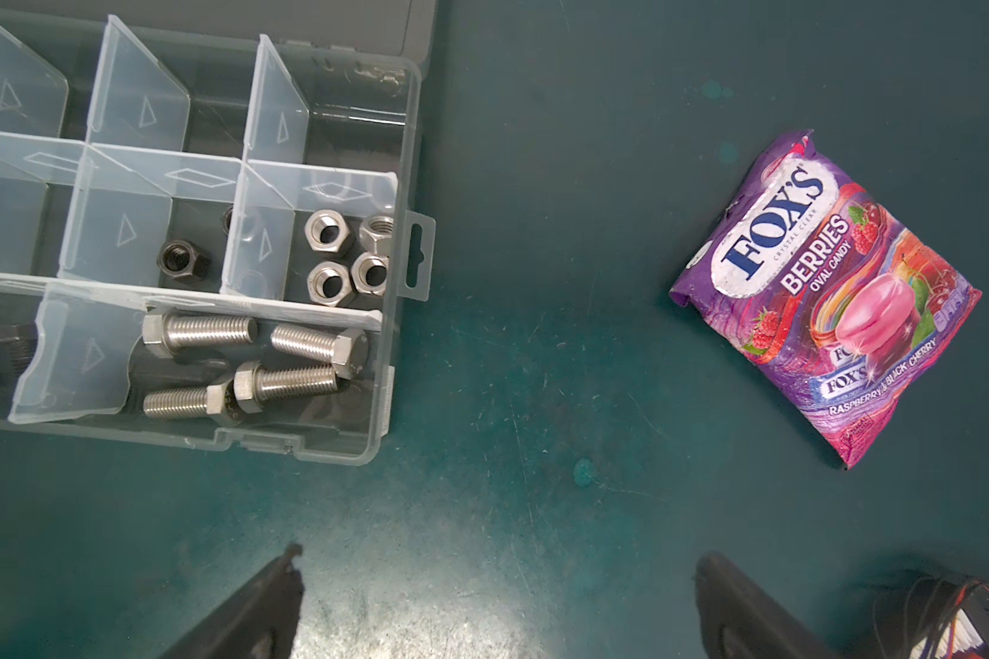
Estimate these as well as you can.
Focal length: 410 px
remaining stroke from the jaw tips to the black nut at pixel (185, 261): 17.6 centimetres.
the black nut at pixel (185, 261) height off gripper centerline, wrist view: Up 2.2 centimetres.
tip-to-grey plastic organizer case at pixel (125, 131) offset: Left 19.1 centimetres, up 8.7 centimetres, forward 17.6 centimetres.
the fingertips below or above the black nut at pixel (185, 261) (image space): Below.
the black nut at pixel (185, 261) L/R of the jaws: Left.
